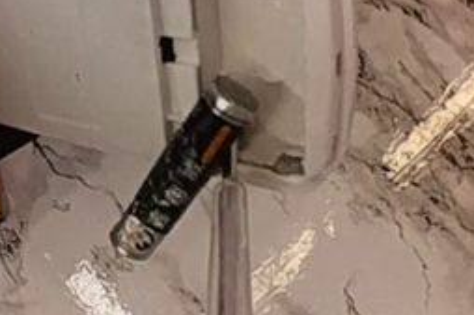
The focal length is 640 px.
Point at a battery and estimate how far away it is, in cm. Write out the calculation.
Location: (200, 146)
Edge pixels: (161, 155), (203, 185)
Size in pixels = √((203 - 161)² + (185 - 155)²) = 52 px
Real size ≈ 1.0 cm
Distance = focal length · real size / size in pixels = 640 · 1.0 / 52 = 12.3 cm
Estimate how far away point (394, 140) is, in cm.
20.3
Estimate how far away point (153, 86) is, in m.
0.12
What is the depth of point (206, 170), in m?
0.12
